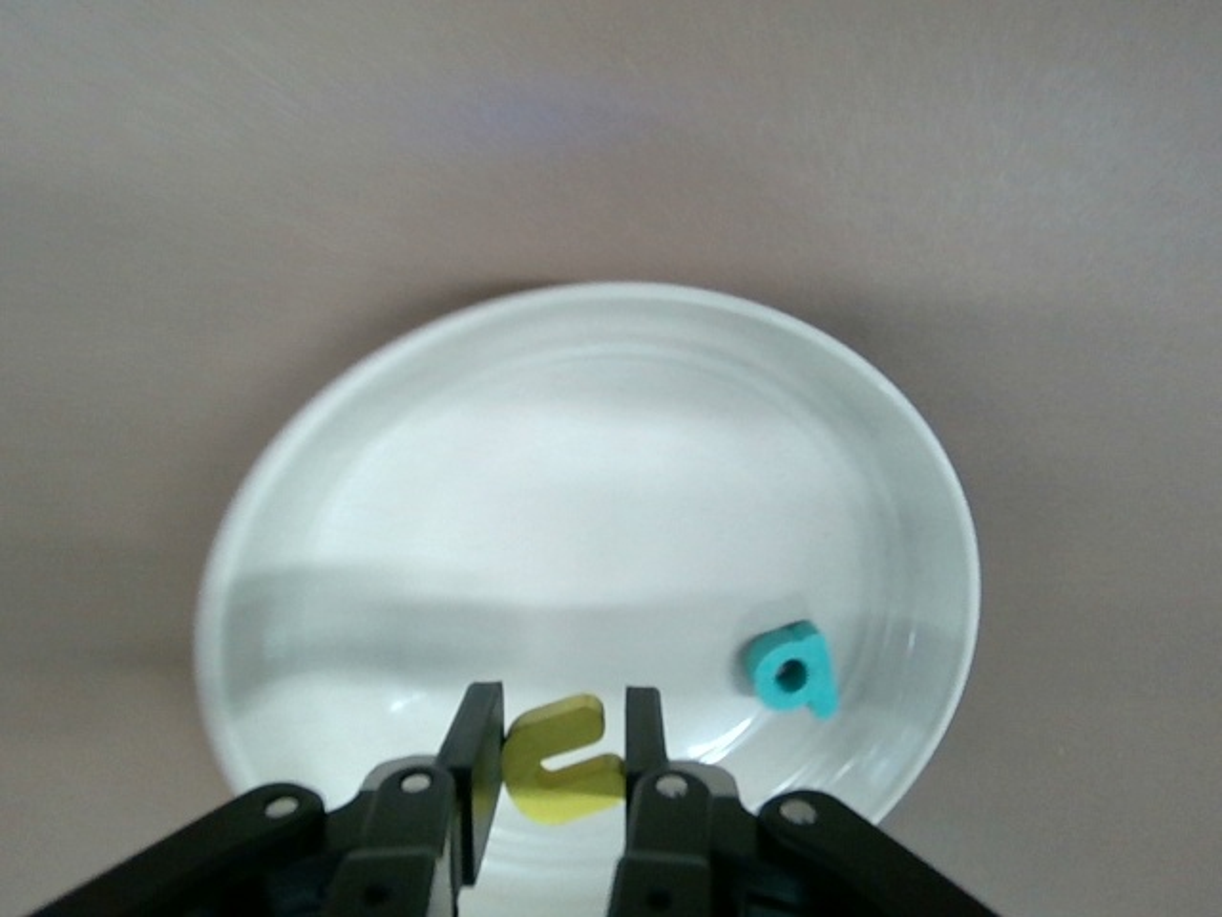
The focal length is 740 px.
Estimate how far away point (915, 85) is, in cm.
17.6
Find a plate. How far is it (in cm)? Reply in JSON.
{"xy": [579, 488], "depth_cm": 19.5}
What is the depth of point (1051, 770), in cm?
25.7
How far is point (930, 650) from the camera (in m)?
0.210
